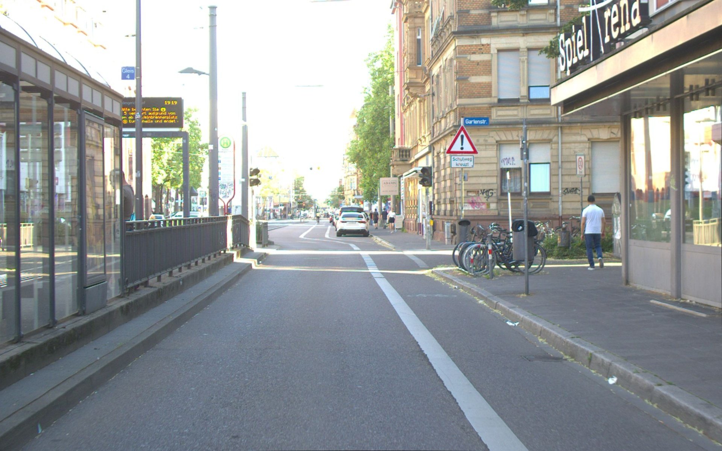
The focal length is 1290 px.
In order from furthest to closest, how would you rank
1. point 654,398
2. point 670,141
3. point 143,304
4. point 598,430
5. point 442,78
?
1. point 442,78
2. point 670,141
3. point 143,304
4. point 654,398
5. point 598,430

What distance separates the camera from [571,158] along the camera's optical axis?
165 ft

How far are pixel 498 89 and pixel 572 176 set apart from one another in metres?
4.53

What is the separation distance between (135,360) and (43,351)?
1886 millimetres

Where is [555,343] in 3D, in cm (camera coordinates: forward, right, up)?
(1563, 239, -147)

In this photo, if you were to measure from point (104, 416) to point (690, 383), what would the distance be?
4.91 meters

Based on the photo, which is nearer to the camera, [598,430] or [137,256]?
[598,430]

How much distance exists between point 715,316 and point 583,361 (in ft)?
11.6

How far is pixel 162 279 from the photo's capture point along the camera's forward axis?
19156 millimetres

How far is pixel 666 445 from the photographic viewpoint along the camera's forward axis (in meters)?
8.86

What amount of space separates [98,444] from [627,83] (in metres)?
12.0

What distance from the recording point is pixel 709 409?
9509mm

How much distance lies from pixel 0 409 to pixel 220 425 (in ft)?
5.06

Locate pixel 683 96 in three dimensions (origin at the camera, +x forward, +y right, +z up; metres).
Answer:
(18.96, 4.78, 1.82)

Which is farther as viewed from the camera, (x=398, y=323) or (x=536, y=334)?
(x=398, y=323)

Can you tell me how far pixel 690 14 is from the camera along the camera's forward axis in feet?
54.5

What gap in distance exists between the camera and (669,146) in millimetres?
20376

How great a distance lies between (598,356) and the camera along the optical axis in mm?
13223

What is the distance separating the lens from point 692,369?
11672 mm

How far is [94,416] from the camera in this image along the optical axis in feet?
31.8

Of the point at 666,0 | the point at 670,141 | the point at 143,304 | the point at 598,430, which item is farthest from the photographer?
the point at 670,141

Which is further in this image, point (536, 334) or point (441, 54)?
point (441, 54)

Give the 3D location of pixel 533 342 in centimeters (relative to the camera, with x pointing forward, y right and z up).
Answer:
(1585, 215, -149)
